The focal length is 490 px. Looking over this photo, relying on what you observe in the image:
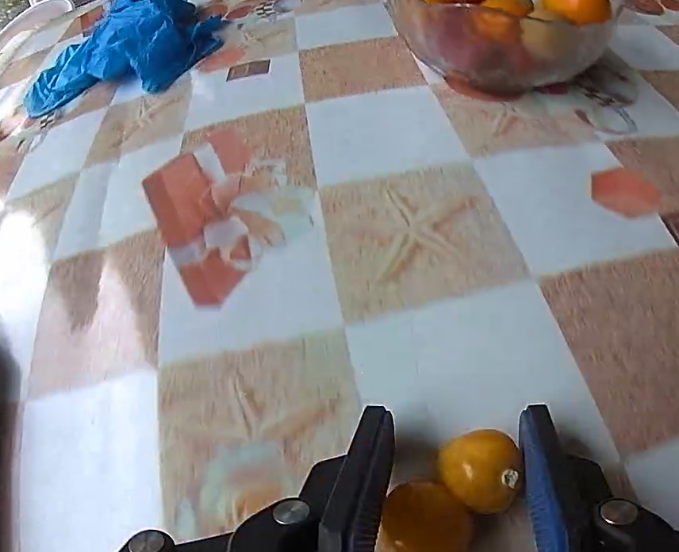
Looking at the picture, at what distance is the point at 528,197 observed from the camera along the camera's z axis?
173mm

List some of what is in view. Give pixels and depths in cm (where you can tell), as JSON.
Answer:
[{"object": "glass bowl", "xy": [504, 58]}, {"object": "table", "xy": [420, 228], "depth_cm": 17.1}]

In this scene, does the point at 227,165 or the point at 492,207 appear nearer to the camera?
the point at 492,207

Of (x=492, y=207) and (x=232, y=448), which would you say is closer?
(x=232, y=448)

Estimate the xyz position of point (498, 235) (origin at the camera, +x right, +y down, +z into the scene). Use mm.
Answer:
(55, -14, 163)

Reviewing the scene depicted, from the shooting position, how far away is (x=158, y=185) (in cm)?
21.0

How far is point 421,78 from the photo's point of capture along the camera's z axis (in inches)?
9.35

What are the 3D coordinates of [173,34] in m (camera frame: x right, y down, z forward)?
(-0.115, -0.152, 0.277)

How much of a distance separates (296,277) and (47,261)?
0.406 feet

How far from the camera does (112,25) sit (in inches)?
11.31

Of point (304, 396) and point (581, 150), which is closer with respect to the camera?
point (304, 396)

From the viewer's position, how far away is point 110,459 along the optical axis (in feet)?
0.441

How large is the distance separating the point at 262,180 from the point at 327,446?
11.5 centimetres

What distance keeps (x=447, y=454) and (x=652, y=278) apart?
0.318ft

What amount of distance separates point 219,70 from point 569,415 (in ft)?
0.864

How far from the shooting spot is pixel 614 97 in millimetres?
212

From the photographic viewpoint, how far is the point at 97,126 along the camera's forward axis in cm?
26.0

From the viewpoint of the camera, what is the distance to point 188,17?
33.3cm
